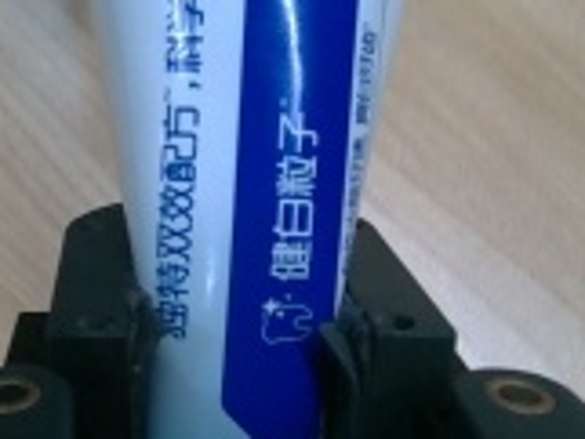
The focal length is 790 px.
Pixel [259, 136] lies at roughly 7.7 centimeters from the camera.
The toothpaste tube seen at [248, 150] has a depth from the camera of 7.7 centimeters.
Measured point to point, pixel [30, 165] and pixel [259, 136] are 15.3 centimeters apart.
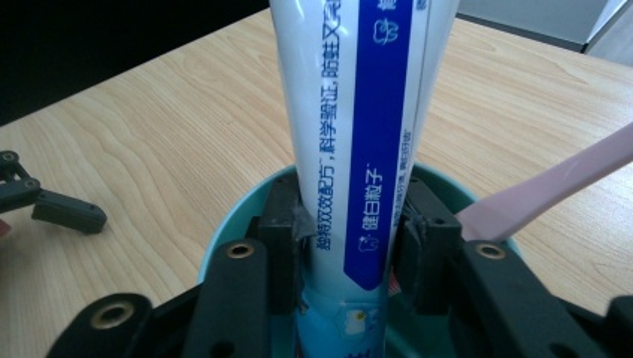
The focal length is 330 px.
Pixel [578, 149] lies at roughly 23.1 centimeters from the camera.
Pixel [257, 115] has a depth from the camera of 29.6 centimeters.
Measured point to point, pixel [69, 118] and pixel [578, 149] are 45.2 centimeters apart.
